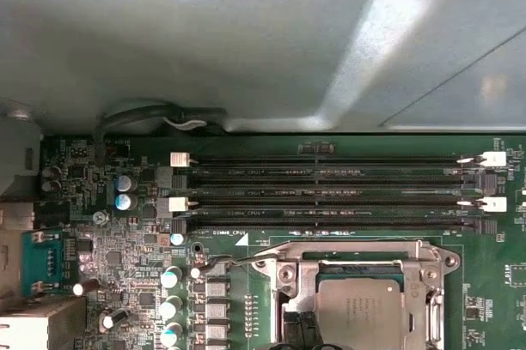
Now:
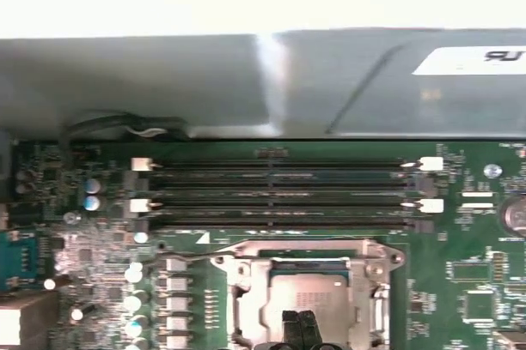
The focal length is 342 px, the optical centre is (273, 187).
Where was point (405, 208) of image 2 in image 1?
[461, 206]
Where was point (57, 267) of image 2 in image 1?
[84, 270]
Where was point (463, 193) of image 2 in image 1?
[523, 191]
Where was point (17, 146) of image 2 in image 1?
[43, 141]
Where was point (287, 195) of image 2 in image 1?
[333, 193]
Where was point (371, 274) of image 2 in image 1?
[426, 279]
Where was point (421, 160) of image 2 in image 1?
[484, 155]
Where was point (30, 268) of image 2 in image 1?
[55, 271]
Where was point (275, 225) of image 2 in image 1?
[321, 225]
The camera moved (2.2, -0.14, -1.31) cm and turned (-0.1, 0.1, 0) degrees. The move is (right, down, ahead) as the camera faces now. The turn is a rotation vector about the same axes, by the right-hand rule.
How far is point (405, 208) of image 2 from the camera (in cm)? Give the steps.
Same point in image 1: (461, 206)
Lens distortion: small
With the camera's turn undone = (461, 206) rotated by (0.1, -0.1, 0) degrees = (460, 205)
Disparity in x = 460 − 405 = 55 px
Pixels from centre = 460 − 273 = 187 px
Depth = (focal length × move right − pixels from centre × move ahead) / disparity = (342 × 2.2 − 187 × (-1.31)) / 55 = (752.4 − (-244.97)) / 55 = 997.37 / 55 = 18.1 cm
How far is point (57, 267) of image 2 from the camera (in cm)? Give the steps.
Same point in image 1: (84, 270)
Lens distortion: small
With the camera's turn undone = (84, 270) rotated by (0.1, -0.1, 0) degrees = (83, 269)
Disparity in x = 83 − 57 = 26 px
Pixels from centre = 83 − 273 = -190 px
Depth = (focal length × move right − pixels from centre × move ahead) / disparity = (342 × 2.2 − (-190) × (-1.31)) / 26 = (752.4 − 248.9) / 26 = 503.5 / 26 = 19.4 cm
